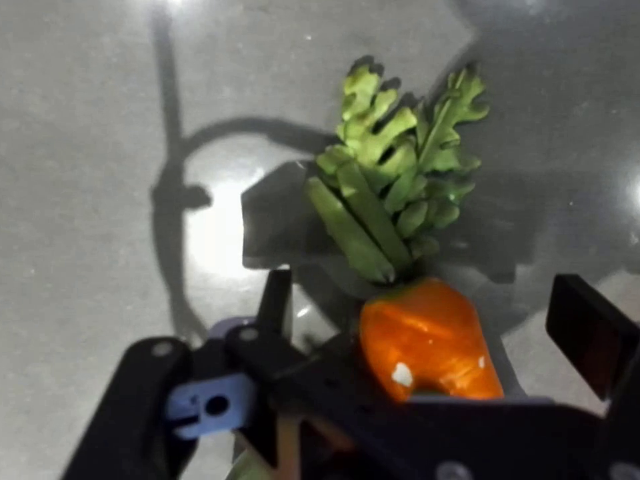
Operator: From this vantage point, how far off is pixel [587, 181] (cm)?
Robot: Around 17.2 centimetres.
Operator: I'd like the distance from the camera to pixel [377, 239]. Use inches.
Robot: Estimated at 6.3 inches.
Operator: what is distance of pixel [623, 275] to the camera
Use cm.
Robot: Approximately 18.2 centimetres.
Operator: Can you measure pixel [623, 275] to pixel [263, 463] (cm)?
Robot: About 15.1 centimetres apart.
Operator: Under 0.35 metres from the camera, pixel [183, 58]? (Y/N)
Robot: Y
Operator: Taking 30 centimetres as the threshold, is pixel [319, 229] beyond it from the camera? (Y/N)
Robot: N
